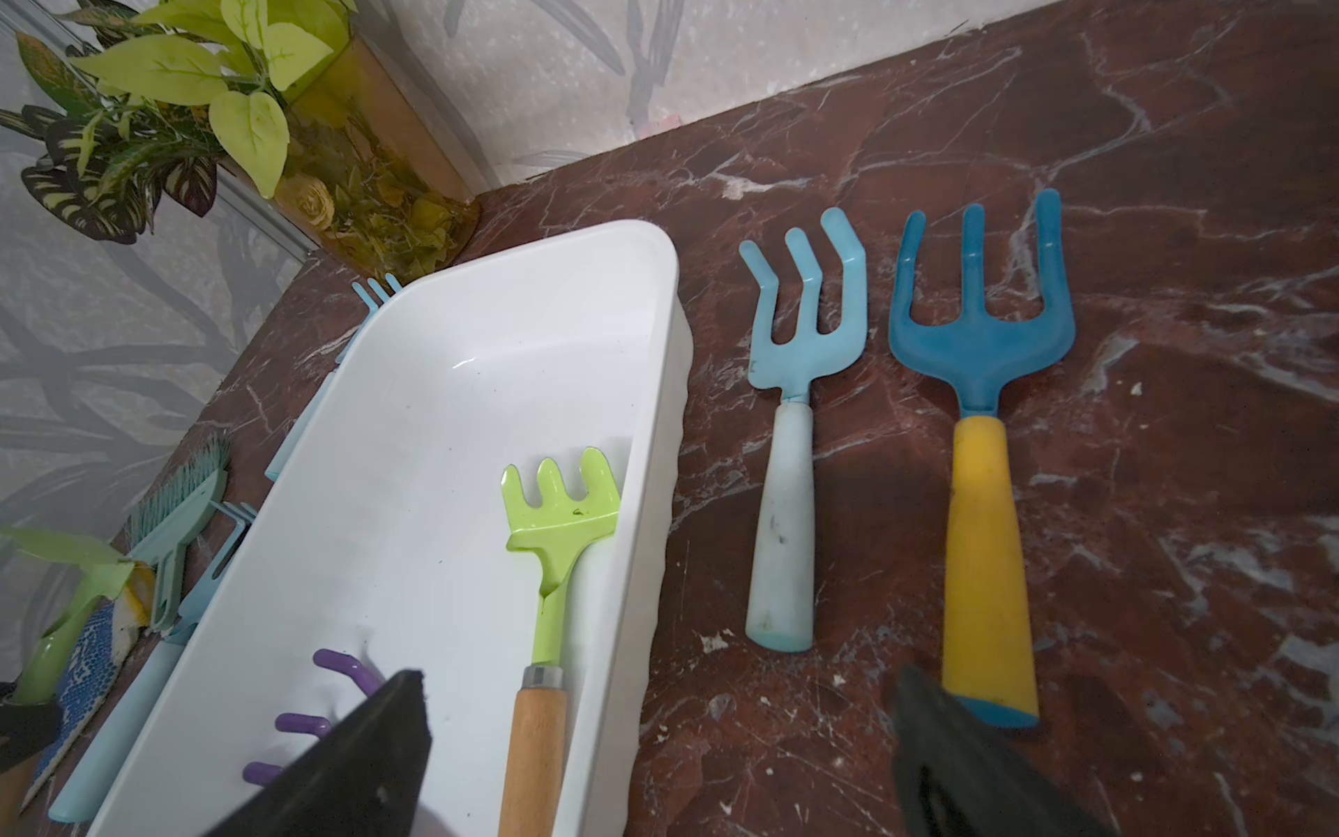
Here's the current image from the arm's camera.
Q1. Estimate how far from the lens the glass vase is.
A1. 432 millimeters.

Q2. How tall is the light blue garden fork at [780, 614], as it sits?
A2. 25 millimeters.

